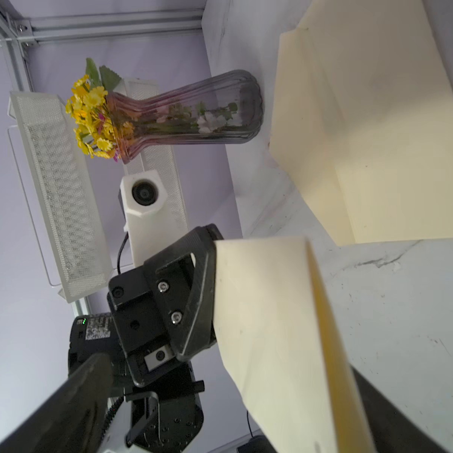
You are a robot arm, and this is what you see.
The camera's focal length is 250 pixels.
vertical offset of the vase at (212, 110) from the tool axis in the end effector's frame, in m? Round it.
0.06 metres up

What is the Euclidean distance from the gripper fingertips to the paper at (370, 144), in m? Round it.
0.21 metres

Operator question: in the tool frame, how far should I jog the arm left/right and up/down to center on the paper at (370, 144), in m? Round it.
0.13 metres right; 0.05 metres up

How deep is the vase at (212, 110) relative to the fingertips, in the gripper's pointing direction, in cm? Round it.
34 centimetres

